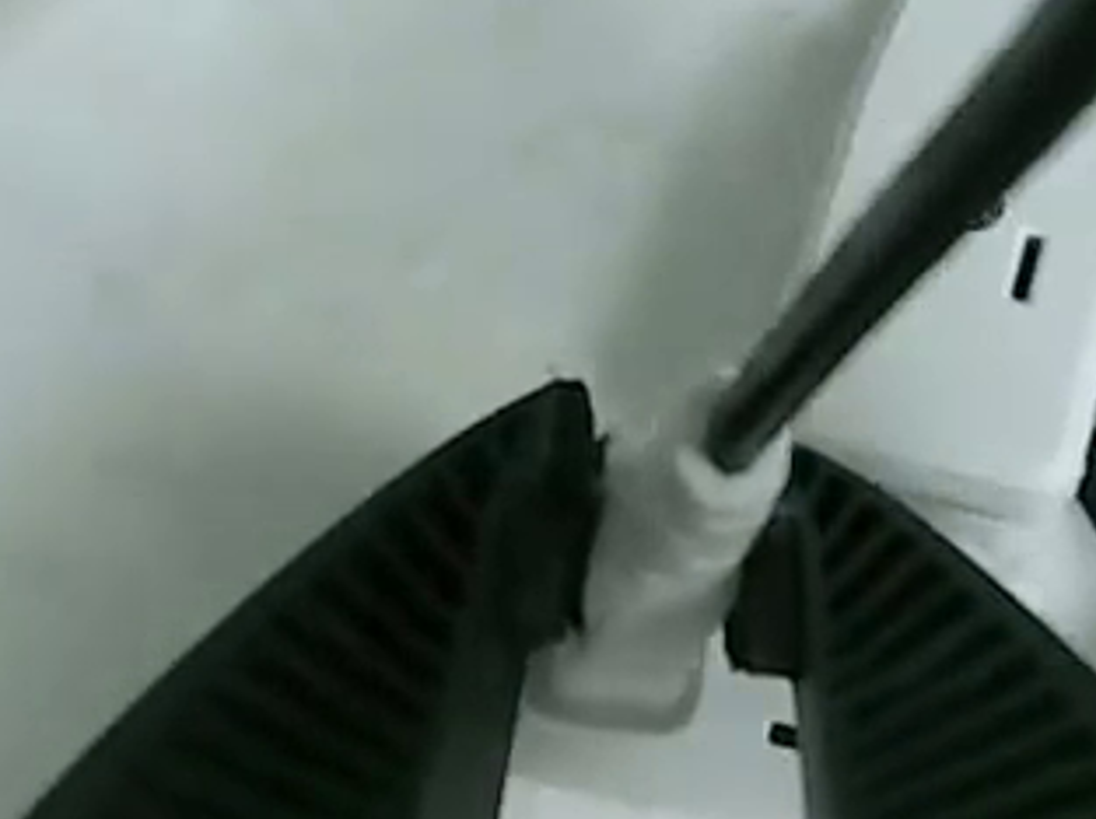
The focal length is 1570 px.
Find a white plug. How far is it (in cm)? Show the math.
Location: (635, 642)
Opposite edges: (597, 536), (736, 582)
Size in the image = √((736 − 597)² + (582 − 536)²) = 146 px
True size ≈ 1.2 cm
Depth = focal length × true size / size in the image = 1570 × 1.2 / 146 = 12.9 cm
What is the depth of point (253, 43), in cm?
16.1
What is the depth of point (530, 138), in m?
0.161
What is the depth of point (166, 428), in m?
0.154
